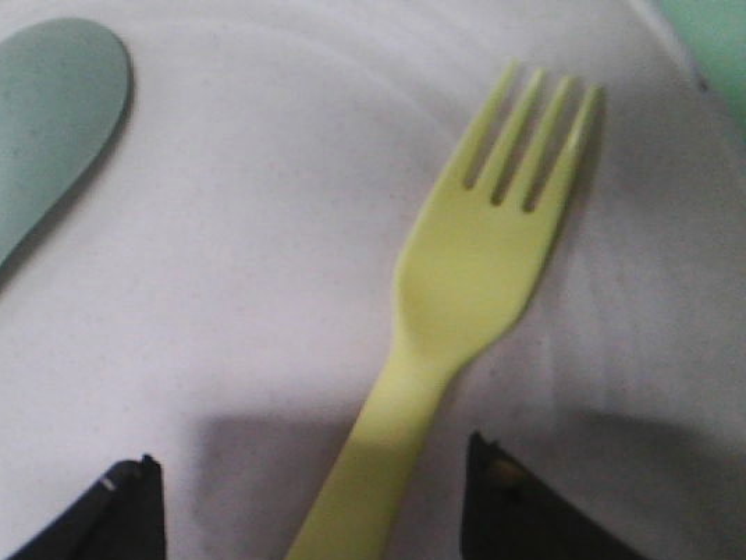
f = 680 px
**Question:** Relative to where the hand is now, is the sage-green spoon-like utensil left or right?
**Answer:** Left

